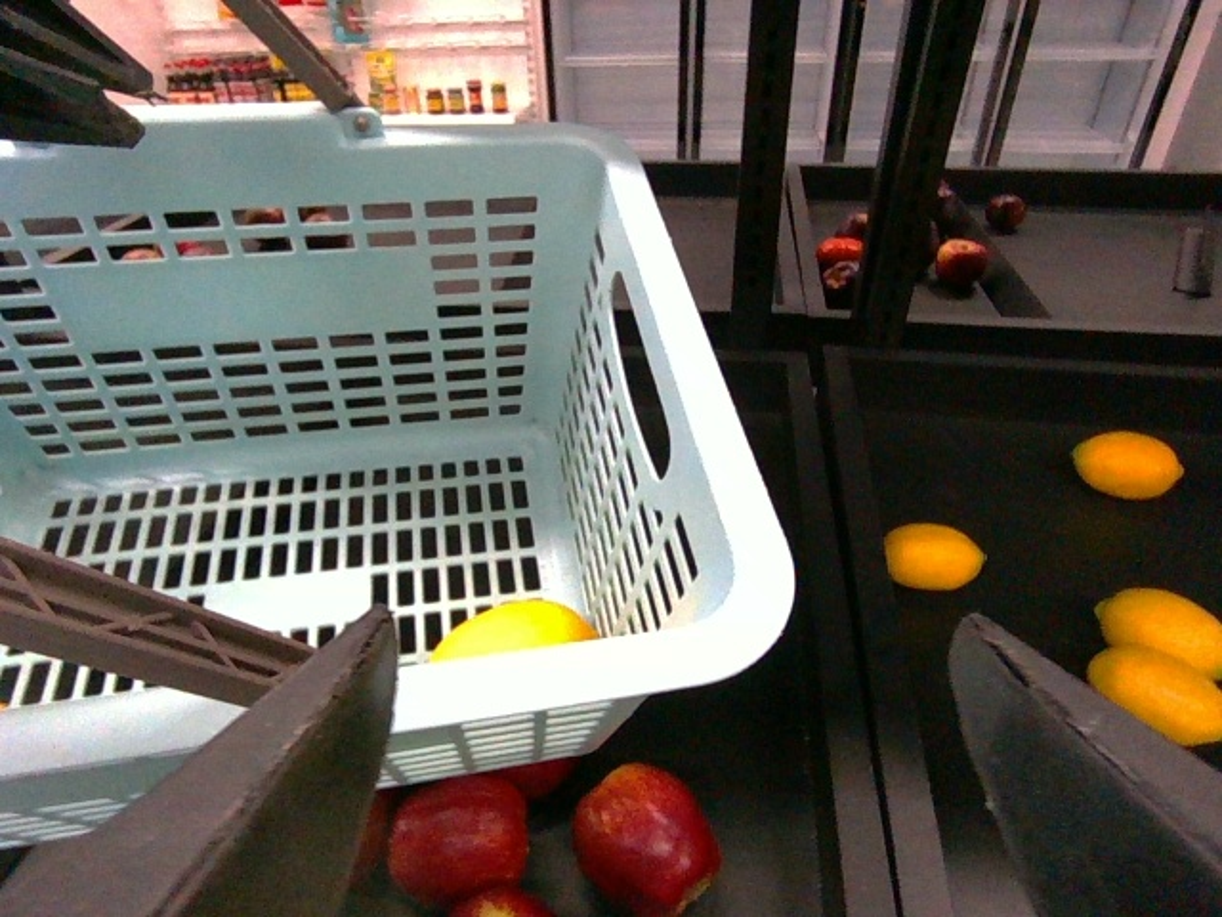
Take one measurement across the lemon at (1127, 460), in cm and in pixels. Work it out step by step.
Physical size: about 6.7 cm
Edge pixels: (1120, 497), (1133, 432)
Size in the image = sqrt((1133 - 1120)^2 + (497 - 432)^2) = 66 px
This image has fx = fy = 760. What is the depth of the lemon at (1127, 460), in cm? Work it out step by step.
Depth = focal length * physical size / size in the image = 760 * 6.7 / 66 = 77.2 cm
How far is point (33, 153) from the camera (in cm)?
31.8
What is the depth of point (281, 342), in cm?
41.4
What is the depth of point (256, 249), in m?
0.397
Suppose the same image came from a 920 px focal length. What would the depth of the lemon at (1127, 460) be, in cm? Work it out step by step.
Depth = focal length * physical size / size in the image = 920 * 6.7 / 66 = 93.4 cm
